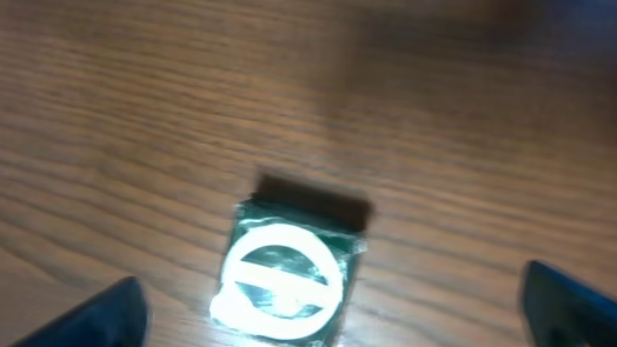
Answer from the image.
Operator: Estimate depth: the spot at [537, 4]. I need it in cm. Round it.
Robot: 18 centimeters
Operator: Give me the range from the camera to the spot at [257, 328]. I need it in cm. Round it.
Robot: 18 centimeters
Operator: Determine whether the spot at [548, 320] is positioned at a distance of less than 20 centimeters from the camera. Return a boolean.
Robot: true
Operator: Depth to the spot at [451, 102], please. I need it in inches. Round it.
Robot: 7 inches
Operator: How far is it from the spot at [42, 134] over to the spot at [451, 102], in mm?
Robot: 232 millimeters
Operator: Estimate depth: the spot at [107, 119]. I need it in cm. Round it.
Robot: 22 centimeters
